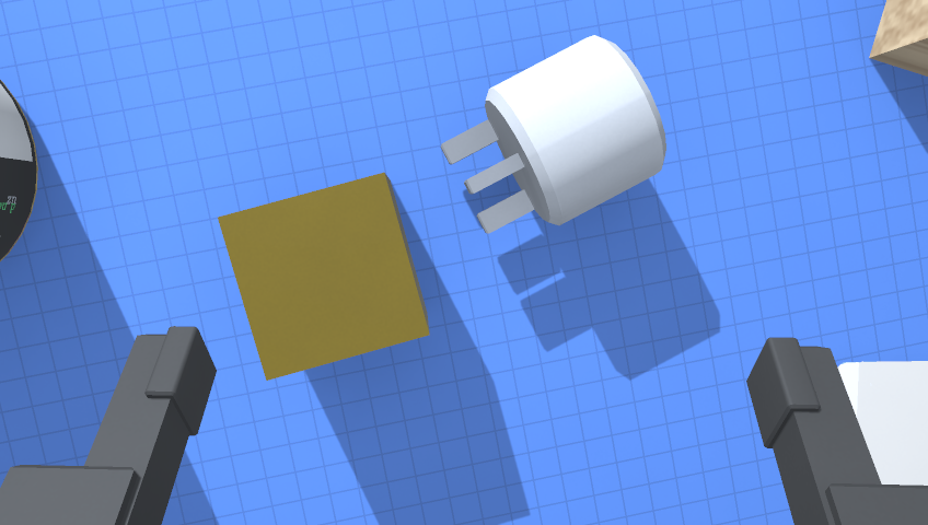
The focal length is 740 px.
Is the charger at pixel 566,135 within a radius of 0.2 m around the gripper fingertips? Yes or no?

Yes.

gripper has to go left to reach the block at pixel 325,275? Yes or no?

Yes.

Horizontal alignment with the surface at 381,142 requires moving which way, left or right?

Left.

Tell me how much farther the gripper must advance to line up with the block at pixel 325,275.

3.1 cm.

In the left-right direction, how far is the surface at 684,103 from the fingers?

Right by 6.0 cm.

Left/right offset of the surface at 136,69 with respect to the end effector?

Left by 9.9 cm.

